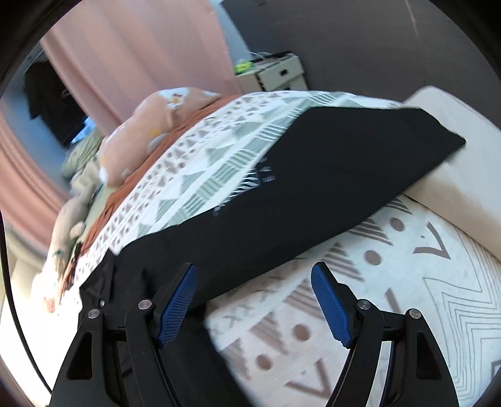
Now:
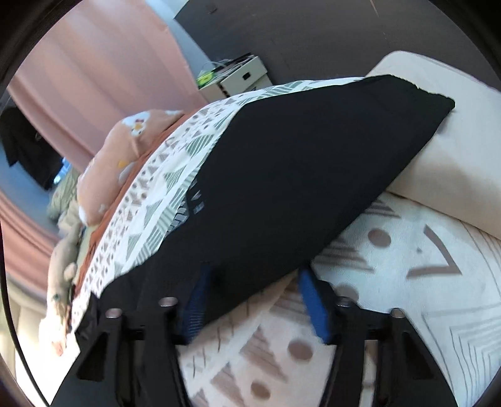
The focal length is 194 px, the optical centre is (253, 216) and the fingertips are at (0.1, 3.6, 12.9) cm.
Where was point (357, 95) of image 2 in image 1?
[393, 123]
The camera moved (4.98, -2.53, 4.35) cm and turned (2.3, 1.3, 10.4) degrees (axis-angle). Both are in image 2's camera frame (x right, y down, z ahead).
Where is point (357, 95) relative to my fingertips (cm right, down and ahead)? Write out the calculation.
Same point in image 1: (393, 123)
Lens distortion: too large to triangulate
Estimated depth ≈ 13.4 cm
Right of the camera ≈ 9.6 cm
Down from the camera ≈ -11.1 cm
Offset = (right, down, depth) - fingertips = (9.6, -11.1, 13.4) - (0.1, 3.6, 12.9) = (9.5, -14.7, 0.5) cm
Between the fingers? no
